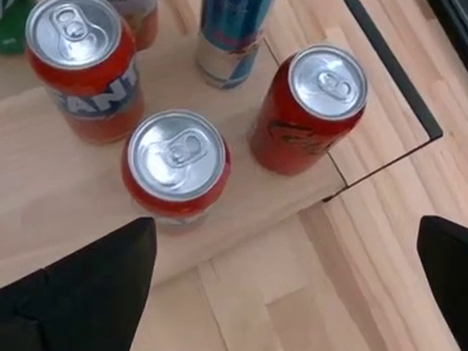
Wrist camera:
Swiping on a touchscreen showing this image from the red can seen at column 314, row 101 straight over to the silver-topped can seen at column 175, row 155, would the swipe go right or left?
Left.
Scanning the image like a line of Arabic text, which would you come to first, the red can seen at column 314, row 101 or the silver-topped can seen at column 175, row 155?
The red can.
